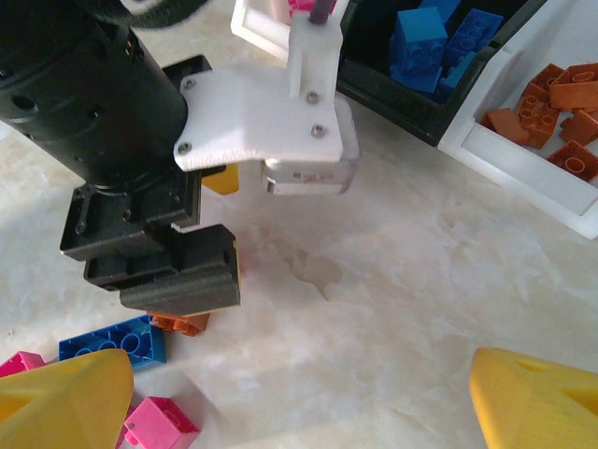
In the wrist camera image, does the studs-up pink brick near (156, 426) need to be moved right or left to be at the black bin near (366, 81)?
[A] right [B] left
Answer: [A] right
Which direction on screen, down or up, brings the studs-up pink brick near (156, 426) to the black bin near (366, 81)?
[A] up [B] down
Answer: [A] up
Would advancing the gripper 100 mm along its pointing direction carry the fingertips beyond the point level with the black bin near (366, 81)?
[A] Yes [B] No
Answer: [B] No
